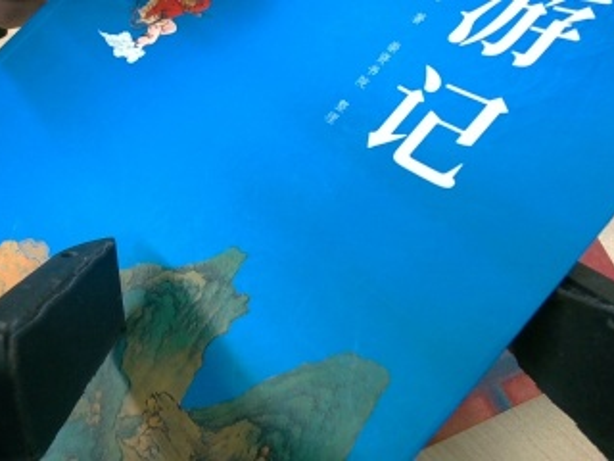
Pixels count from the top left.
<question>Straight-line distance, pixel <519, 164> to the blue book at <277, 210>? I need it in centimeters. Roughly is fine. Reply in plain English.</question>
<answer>The vector from pixel <519, 164> to the blue book at <277, 210> has a length of 4 cm.</answer>
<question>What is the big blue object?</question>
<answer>It is a book with Chinese characters on its cover.</answer>
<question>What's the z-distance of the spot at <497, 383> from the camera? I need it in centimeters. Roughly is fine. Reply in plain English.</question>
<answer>Measured from the camera, the spot at <497, 383> is 16 cm away.</answer>
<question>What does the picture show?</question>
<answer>A blue Chinese book with painted mountains on its cover is seen up close between two dark gripper fingers.</answer>
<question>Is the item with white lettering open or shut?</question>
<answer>Shut</answer>
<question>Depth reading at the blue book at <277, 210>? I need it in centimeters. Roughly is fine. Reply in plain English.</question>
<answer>Measured from the camera, the blue book at <277, 210> is 8 cm away.</answer>
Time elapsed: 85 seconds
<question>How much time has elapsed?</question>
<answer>85 seconds</answer>
